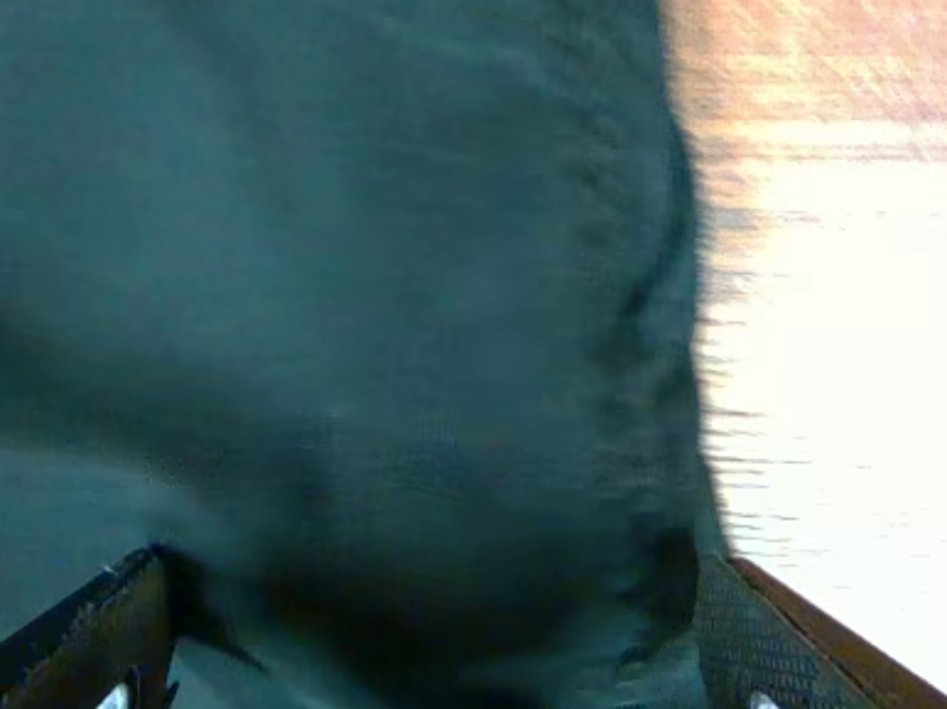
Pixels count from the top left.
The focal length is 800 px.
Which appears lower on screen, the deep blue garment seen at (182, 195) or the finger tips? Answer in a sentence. In the picture, the finger tips appear lower than the deep blue garment seen at (182, 195).
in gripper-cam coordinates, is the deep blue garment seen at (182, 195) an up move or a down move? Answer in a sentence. For the jaws to point directly at the deep blue garment, the camera frame direction is up.
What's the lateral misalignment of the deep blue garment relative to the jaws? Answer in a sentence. To line the gripper up with the deep blue garment, it needs to move 3.8 cm to the left.
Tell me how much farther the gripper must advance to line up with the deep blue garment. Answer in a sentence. Along the tool axis, the deep blue garment sits beyond the tool tip by 3.7 cm.
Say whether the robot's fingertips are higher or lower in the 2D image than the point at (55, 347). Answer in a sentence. In the 2D image, the robot's fingertips appear lower than the point at (55, 347).
